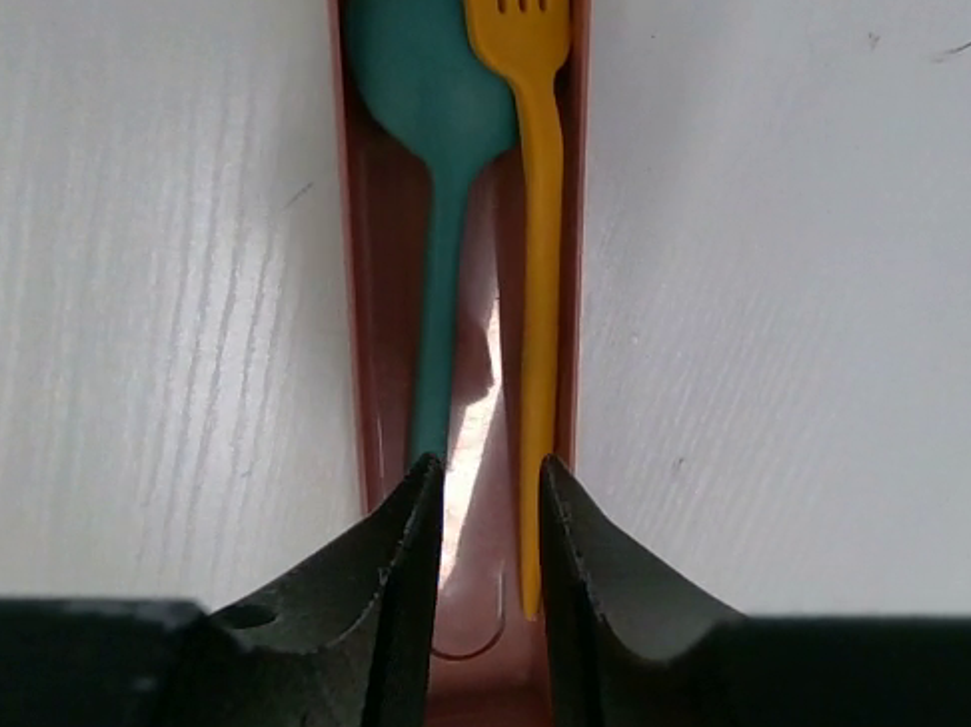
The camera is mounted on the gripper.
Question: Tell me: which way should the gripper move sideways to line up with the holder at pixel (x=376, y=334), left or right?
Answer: Left

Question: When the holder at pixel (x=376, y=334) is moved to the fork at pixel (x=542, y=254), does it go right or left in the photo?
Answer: Right

